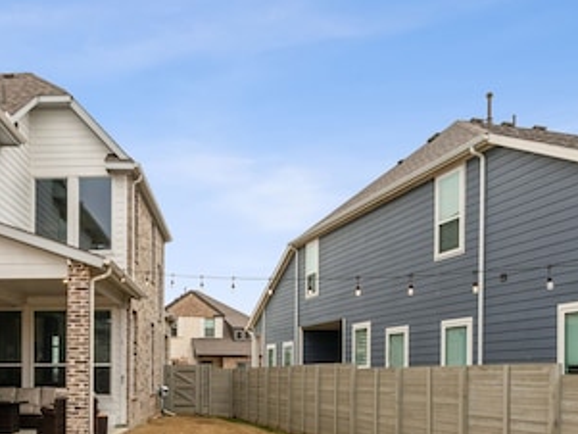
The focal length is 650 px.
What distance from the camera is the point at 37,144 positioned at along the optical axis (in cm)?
1537

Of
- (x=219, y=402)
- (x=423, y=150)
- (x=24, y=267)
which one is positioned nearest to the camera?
(x=24, y=267)

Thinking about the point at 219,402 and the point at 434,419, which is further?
the point at 219,402

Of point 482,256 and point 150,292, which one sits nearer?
point 482,256

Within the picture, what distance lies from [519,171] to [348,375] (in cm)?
517

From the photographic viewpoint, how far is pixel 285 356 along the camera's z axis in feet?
78.3

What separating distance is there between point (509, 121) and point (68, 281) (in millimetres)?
11975

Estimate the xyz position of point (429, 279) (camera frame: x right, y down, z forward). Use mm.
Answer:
(2985, 1403, 14592)

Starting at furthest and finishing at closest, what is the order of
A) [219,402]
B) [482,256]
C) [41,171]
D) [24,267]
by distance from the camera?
[219,402], [41,171], [482,256], [24,267]

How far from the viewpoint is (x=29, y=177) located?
49.5 ft

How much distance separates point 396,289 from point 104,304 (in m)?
7.00

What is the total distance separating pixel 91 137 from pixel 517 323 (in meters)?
10.3

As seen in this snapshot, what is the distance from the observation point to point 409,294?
15.3 metres

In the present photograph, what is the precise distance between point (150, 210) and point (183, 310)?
117 feet

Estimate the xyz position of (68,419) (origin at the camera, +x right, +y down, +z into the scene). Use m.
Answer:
(-3.71, 3.41, 10.23)

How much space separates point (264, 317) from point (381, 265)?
12072 mm

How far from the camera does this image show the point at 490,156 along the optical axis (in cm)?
1299

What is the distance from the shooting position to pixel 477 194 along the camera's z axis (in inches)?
523

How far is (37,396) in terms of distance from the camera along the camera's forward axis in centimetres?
1344

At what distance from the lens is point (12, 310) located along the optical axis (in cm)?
1376

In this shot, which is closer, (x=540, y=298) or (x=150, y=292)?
(x=540, y=298)

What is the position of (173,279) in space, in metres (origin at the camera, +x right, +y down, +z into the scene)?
(-4.90, 2.66, 26.83)

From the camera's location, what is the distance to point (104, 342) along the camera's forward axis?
581 inches
